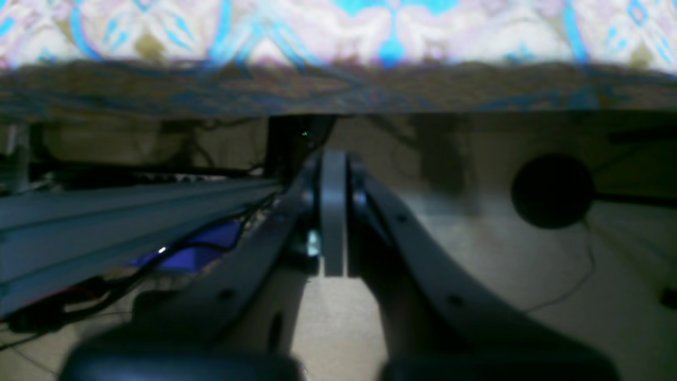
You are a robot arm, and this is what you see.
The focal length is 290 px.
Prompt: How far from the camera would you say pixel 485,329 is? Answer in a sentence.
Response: Pixel 485,329 is at a depth of 4.9 centimeters.

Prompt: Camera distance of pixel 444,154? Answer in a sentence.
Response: Seen from the camera, pixel 444,154 lies at a depth of 79.1 centimeters.

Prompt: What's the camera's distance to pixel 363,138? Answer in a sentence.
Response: In this image, the depth of pixel 363,138 is roughly 79.3 centimeters.

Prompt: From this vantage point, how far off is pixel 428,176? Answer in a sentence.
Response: As far as I can tell, pixel 428,176 is 79.9 centimeters from the camera.

